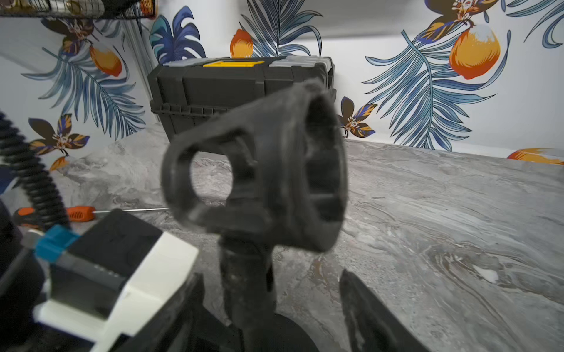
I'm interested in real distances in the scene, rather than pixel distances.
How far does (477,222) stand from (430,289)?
15.8 cm

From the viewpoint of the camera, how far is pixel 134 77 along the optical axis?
68.2 cm

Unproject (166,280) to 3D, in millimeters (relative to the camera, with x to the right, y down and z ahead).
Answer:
(-47, 44, 86)

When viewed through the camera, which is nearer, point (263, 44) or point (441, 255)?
point (441, 255)

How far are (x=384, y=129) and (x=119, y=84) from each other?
0.820 m

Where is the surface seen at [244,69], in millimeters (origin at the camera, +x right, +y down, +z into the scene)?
(-56, -184, 378)

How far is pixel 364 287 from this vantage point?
8.1 cm

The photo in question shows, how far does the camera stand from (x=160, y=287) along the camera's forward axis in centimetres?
8.3

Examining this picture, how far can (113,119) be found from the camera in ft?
2.108

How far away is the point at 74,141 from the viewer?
0.563 m

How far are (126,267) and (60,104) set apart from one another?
701mm

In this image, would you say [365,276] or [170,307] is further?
[365,276]

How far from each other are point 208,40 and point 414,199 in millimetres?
638

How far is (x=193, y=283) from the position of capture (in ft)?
0.276

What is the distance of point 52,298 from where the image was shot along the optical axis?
0.274 feet

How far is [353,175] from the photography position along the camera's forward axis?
0.406 m

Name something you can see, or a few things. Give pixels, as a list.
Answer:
- clip (259,173)

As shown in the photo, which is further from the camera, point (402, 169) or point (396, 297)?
point (402, 169)
